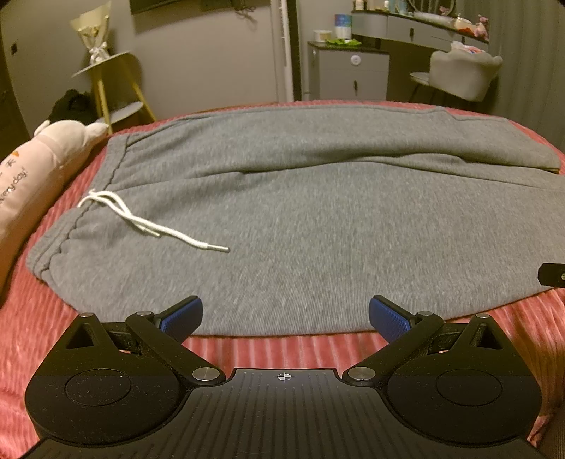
Prompt: Can you measure the point at (150, 77) to the point at (307, 63)? (Unit: metres) Reply in plain English.
Response: Approximately 1.2 m.

Prompt: Tell me the distance between the point at (97, 53) and the point at (232, 21). (Unit: metres) Reply in plain English.
Response: About 0.9 m.

Prompt: Camera distance of the point at (242, 36)? (Unit: metres) Reply in plain English.
Response: 1.5 m.

Prompt: Determine the distance from the point at (479, 72) to the point at (324, 31). (Unit: metres) Reply in plain English.
Response: Close to 1.0 m.

Prompt: Find the depth of the point at (97, 53). (Unit: metres) Reply in plain English.
Response: It's roughly 1.1 m from the lens.

Prompt: Estimate the distance between the camera and the point at (150, 77). (Unit: metres) Reply in plain English.
Response: Roughly 1.6 m.

Prompt: which one is more distant the point at (479, 72) or the point at (232, 21)
Reply in plain English.
Response: It would be the point at (232, 21).

Prompt: Let me know the depth of the point at (307, 63). (Unit: metres) Reply in plain English.
Response: Roughly 1.5 m from the viewpoint.

